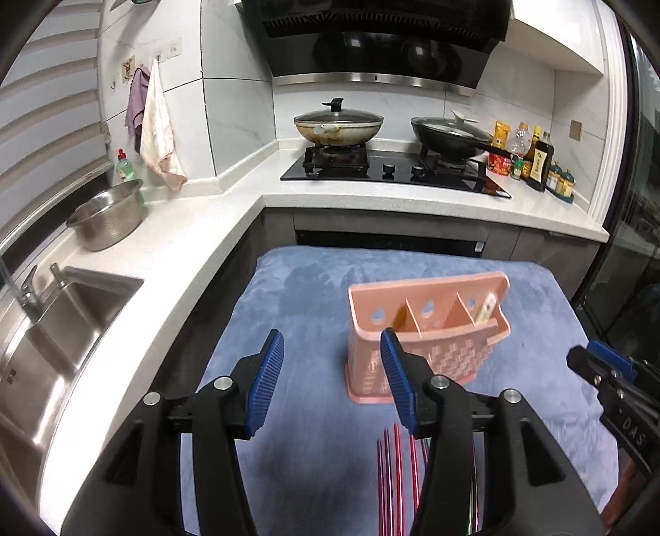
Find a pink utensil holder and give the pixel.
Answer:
(429, 330)

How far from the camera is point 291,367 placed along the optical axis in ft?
1.082

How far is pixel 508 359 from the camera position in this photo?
1.011ft

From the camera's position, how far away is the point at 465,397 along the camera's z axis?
0.214 feet

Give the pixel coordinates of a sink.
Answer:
(54, 330)

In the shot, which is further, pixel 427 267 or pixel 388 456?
pixel 427 267

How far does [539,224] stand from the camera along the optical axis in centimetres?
59.6

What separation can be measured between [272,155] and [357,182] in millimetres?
521

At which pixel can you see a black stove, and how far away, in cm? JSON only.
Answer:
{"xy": [392, 169], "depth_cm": 73.4}

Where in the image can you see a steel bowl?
(108, 219)

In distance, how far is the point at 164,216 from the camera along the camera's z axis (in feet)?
1.947

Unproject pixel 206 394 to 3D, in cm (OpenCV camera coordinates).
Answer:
(-4.1, 4.1, 6.8)

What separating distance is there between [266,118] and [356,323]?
1.069 m

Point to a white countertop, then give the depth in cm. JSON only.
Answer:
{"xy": [173, 248], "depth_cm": 46.5}

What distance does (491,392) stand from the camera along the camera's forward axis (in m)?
0.273

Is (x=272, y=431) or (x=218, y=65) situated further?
(x=218, y=65)

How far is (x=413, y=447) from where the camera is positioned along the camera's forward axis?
0.231m

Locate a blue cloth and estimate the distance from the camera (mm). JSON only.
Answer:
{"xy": [305, 313], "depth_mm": 406}

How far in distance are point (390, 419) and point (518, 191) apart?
93.5 cm

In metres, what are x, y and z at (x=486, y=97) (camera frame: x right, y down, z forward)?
(0.740, -0.809, 0.826)

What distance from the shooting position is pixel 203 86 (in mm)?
486

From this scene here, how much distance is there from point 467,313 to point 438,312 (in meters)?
0.036

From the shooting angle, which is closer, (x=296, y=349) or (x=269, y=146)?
(x=296, y=349)
